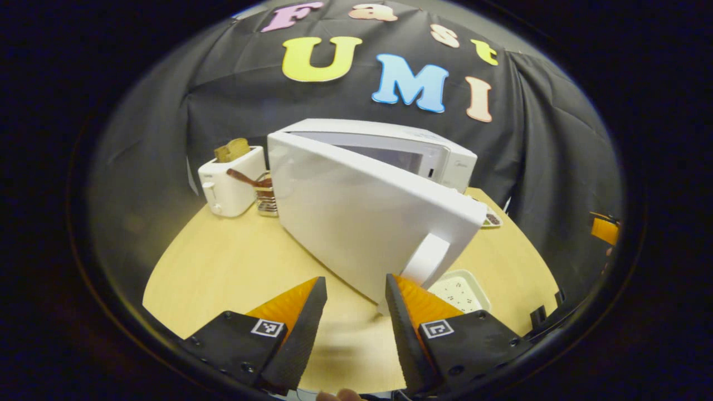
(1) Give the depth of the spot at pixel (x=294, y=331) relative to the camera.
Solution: 2.6 inches
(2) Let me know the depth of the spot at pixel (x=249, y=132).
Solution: 24.6 inches
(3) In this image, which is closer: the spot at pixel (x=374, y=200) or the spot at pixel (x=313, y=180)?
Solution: The spot at pixel (x=374, y=200)
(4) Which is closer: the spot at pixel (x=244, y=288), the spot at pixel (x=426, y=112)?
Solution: The spot at pixel (x=244, y=288)
